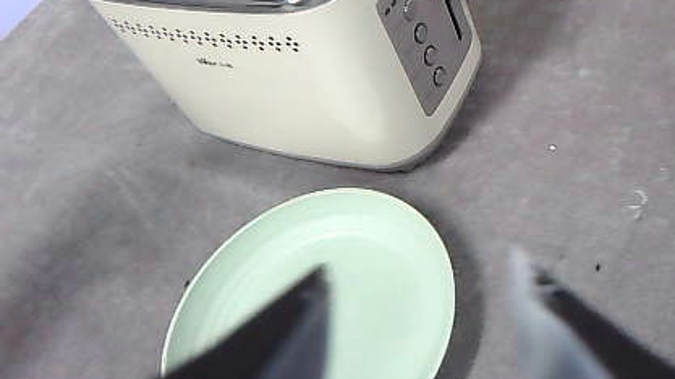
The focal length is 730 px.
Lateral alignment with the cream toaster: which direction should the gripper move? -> left
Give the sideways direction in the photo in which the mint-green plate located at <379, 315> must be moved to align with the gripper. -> right
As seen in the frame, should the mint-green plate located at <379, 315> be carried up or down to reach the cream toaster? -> up
